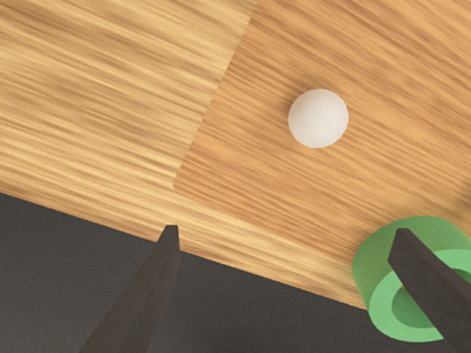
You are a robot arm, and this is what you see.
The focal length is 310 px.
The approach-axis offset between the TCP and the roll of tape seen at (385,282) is 10.6 cm.
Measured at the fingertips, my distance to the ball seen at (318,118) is 11.9 cm.
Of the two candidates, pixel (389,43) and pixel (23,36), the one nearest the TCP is pixel (389,43).
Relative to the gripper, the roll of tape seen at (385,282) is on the right.
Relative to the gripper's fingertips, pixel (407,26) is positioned 10.3 cm right, 7.1 cm up and 15.3 cm forward.
